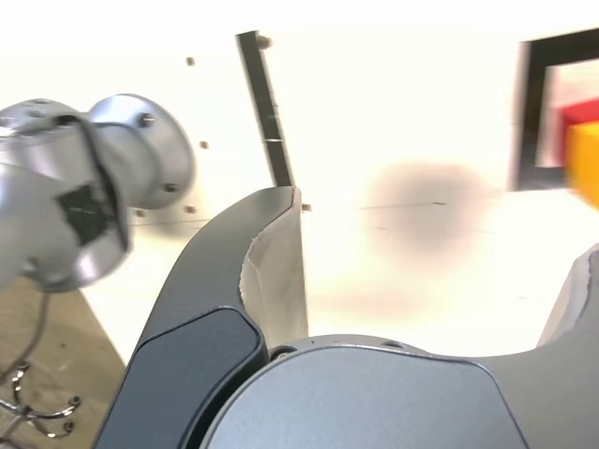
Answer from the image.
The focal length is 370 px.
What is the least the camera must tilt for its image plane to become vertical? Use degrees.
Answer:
57°.
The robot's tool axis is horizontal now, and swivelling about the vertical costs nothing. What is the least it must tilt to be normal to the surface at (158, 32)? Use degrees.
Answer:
90°.
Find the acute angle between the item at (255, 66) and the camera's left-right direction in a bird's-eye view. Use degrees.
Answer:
78°.
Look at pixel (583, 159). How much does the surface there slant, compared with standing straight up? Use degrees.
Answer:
7°.
